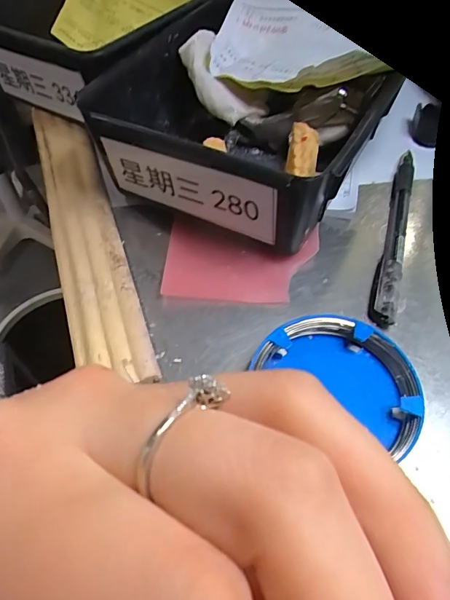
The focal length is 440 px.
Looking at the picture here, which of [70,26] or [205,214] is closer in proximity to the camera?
[205,214]

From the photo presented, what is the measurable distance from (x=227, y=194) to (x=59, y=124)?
0.182 metres

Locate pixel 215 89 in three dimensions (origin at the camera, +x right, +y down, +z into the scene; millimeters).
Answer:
(-6, -140, 291)

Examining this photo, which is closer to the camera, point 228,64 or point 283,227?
point 283,227

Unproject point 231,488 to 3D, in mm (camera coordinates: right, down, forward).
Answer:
(1, 26, 60)

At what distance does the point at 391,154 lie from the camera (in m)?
0.325

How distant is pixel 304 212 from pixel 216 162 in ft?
0.170

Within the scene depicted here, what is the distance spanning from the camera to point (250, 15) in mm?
306

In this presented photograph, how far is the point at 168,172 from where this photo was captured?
0.818ft

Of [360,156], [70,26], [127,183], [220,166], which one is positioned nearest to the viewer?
[220,166]

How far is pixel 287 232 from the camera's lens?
0.242 meters

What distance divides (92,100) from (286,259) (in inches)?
6.14

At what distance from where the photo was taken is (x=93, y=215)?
0.914 ft

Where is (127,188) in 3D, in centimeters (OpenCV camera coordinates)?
(-6.3, -7.3, 28.5)

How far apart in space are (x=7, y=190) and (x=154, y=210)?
1.136 meters

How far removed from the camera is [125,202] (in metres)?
0.298

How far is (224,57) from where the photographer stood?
29.3cm

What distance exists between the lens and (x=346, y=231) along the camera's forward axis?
0.283 metres

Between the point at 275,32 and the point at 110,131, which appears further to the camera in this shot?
the point at 275,32

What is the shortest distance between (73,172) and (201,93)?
104 millimetres

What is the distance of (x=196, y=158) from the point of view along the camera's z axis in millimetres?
228

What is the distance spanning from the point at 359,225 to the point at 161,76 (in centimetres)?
17.2

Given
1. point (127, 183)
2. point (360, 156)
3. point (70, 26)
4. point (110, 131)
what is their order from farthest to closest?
point (70, 26), point (360, 156), point (127, 183), point (110, 131)
